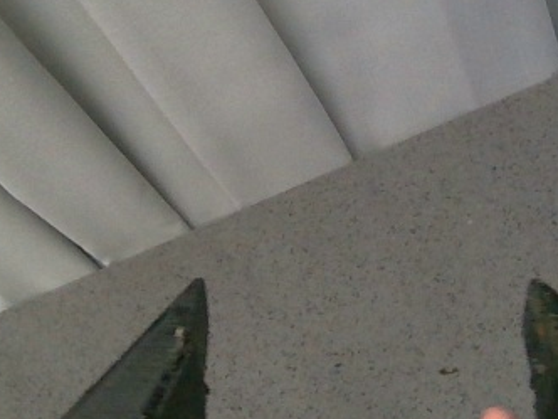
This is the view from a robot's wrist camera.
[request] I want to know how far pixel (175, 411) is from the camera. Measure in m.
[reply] I'd say 0.082 m.
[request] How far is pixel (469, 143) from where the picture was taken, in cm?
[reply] 46.0 cm.
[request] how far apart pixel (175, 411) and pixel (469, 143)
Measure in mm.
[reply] It comes to 411 mm.
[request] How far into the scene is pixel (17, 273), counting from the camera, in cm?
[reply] Roughly 56.2 cm from the viewpoint.
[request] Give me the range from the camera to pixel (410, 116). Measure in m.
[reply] 0.491 m, roughly.
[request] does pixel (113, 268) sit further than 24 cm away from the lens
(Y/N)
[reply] Y
